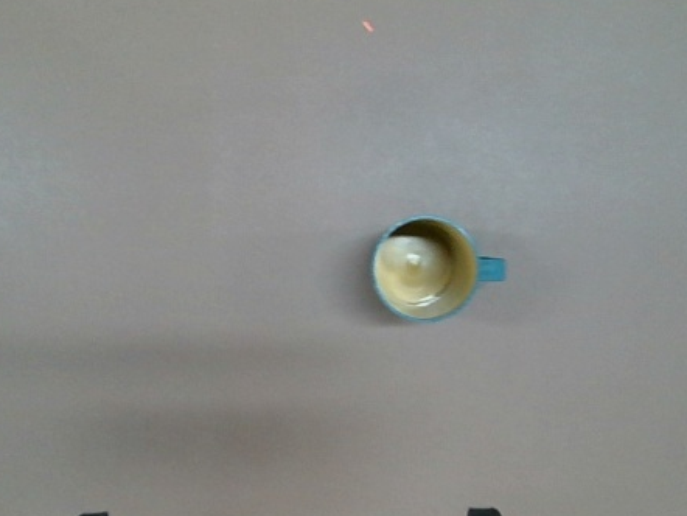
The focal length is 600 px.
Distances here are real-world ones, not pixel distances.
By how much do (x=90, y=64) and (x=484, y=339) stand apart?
17.29 inches

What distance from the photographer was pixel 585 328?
55.1 cm

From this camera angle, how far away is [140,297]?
1.836 feet

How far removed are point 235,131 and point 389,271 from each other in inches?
7.43

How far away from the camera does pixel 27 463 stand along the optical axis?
0.566m

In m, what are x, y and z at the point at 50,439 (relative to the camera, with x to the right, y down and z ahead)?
(-0.285, 0.176, 0.565)

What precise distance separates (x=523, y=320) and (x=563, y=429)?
0.110 m

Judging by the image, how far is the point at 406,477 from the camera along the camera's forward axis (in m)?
0.558

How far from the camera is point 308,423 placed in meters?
0.559

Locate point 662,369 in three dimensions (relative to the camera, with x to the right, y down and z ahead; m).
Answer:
(0.294, 0.103, 0.550)

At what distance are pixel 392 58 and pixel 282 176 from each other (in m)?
0.143

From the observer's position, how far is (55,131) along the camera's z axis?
1.828 feet

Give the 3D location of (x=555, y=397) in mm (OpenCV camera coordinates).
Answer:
(197, 129, 553)

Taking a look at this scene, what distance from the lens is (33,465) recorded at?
0.566 m

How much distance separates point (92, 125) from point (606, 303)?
49.9 cm

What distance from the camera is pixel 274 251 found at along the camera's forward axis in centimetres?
55.6

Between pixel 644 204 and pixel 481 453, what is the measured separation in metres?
0.270

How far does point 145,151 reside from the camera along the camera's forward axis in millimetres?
556
